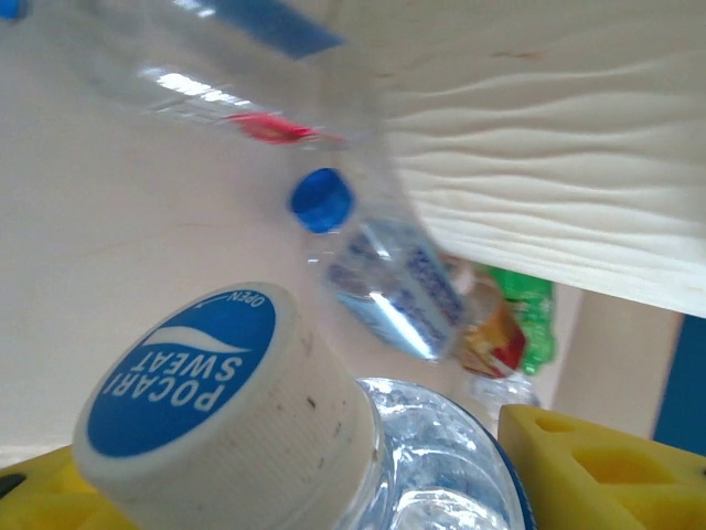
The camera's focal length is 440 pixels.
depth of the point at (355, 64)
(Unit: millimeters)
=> I'd estimate 231 mm.
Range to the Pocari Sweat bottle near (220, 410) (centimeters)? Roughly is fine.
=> It's 6 cm away.
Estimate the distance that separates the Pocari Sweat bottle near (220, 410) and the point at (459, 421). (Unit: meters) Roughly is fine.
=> Straight line: 0.06 m.
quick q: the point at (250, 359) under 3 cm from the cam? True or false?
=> false
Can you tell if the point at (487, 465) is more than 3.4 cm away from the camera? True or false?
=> true
